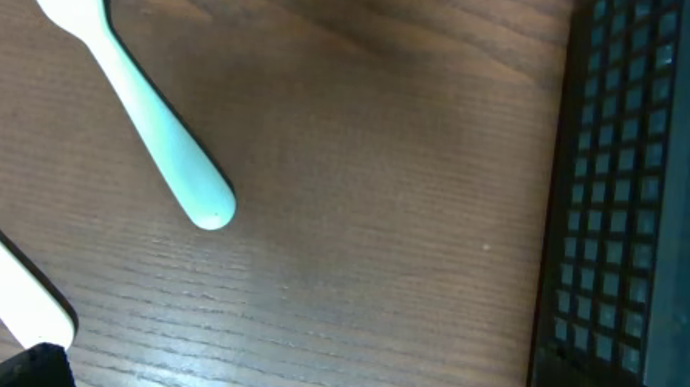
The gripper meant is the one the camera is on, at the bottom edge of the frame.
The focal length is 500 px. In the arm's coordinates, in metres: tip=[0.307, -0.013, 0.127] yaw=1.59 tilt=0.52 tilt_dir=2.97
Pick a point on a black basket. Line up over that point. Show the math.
Black basket: pixel (662, 319)
Spot straight below the gripper: (263, 284)
Gap right in the picture ≈ 0.128 m
Gap up in the picture ≈ -0.002 m
Picture right, in the arm's axes = (cos(yaw), sin(yaw)) = (cos(1.59), sin(1.59)) = (-0.019, 1.000)
Picture up, in the arm's axes = (-sin(yaw), cos(yaw)) = (-1.000, -0.019)
Move = gap right · picture right + gap up · picture up = 0.128 · (-0.019, 1.000) + (-0.002) · (-1.000, -0.019) = (0.000, 0.128) m
Target = tip + move = (0.307, -0.013) + (0.000, 0.128) = (0.307, 0.115) m
Length of the move = √(0.000² + 0.128²) = 0.128 m
Lined up before moving (within 0.02 m)? 0.128 ≥ 0.02, so no
